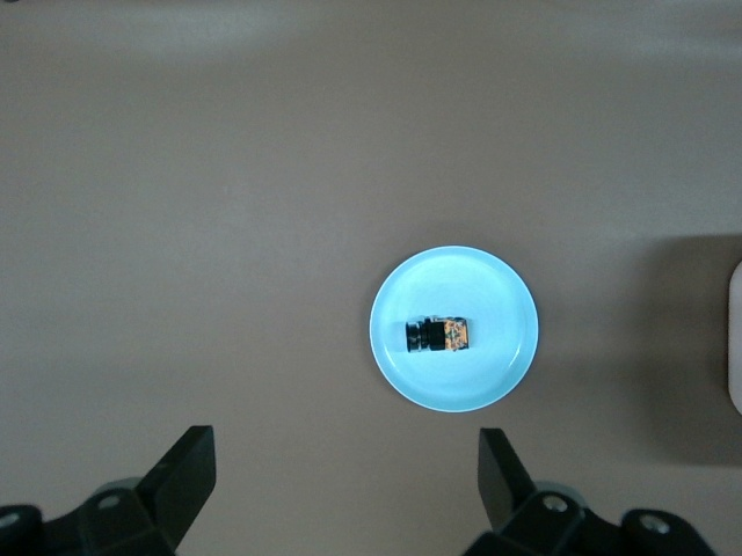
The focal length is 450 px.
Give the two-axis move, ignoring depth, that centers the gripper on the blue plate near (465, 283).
Right: 4.4 inches, up: 1.2 inches
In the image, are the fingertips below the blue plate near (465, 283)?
Yes
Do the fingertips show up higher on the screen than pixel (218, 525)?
Yes
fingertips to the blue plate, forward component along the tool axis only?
13.7 inches
